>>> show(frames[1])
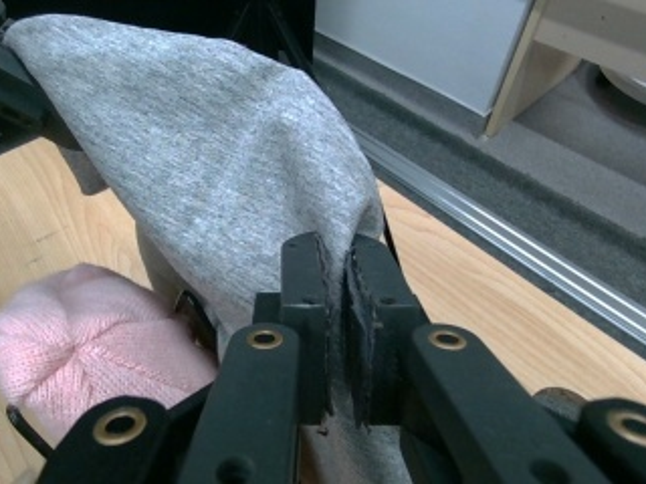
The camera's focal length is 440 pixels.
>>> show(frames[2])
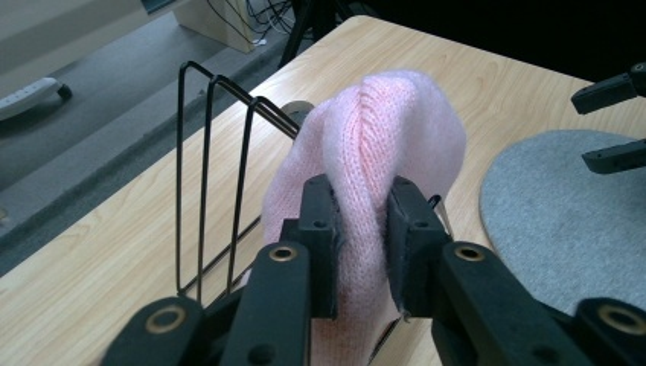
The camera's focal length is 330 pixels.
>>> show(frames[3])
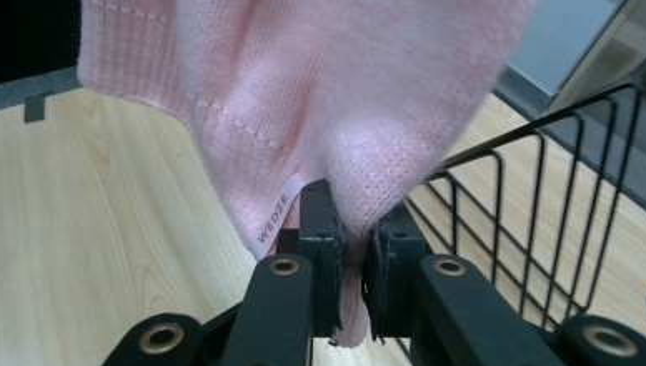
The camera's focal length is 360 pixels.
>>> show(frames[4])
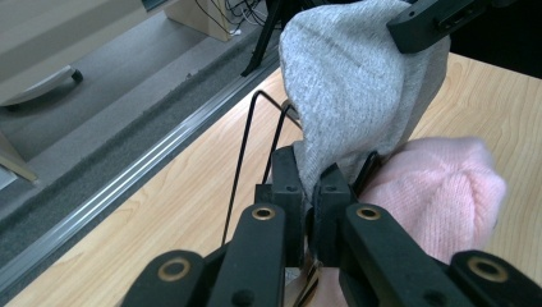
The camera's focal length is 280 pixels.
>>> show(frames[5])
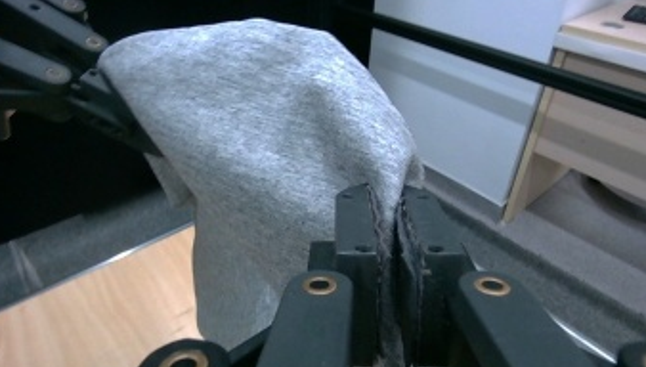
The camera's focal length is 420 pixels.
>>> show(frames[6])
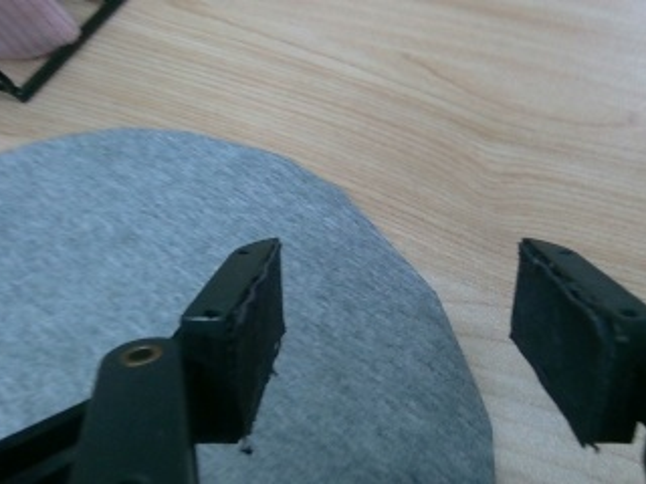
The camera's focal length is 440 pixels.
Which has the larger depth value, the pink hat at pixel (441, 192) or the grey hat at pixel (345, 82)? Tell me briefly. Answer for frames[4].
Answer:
Probably the pink hat.
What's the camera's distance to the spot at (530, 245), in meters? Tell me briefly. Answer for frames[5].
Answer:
Somewhere near 1.44 metres.
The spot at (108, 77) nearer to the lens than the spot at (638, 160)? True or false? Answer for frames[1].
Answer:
true
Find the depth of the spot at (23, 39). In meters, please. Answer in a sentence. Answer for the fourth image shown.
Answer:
It's about 0.92 metres away.
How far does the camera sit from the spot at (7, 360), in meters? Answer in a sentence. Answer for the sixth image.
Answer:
I'd say 0.14 metres.
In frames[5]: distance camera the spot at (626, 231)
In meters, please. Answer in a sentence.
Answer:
That's 1.48 metres.
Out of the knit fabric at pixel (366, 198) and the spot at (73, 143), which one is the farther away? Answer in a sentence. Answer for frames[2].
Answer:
The more distant is the spot at (73, 143).
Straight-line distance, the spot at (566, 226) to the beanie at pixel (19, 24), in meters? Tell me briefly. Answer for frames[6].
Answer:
roughly 0.23 metres
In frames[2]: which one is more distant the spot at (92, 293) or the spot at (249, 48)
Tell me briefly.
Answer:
Probably the spot at (249, 48).
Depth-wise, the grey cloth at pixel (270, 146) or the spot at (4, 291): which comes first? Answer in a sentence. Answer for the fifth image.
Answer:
The grey cloth at pixel (270, 146) is nearer the lens.
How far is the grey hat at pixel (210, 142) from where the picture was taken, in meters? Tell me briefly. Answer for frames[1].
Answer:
Maybe 0.11 metres.
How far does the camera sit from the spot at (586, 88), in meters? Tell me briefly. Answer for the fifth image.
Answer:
Close to 0.87 metres.
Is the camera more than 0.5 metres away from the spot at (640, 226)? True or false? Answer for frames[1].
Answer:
true
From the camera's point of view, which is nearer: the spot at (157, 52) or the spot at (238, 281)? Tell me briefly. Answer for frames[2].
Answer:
the spot at (238, 281)
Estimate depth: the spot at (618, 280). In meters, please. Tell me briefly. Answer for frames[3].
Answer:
About 0.34 metres from the camera.
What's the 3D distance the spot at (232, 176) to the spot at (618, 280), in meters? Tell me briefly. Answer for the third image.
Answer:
Roughly 0.37 metres.
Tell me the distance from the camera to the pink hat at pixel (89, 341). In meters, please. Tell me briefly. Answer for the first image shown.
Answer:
About 0.13 metres.
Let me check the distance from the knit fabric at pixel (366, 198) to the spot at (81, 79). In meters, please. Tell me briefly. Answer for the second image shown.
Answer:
1.92 metres
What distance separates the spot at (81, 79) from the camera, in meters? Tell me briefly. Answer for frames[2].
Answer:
1.55 metres or so.
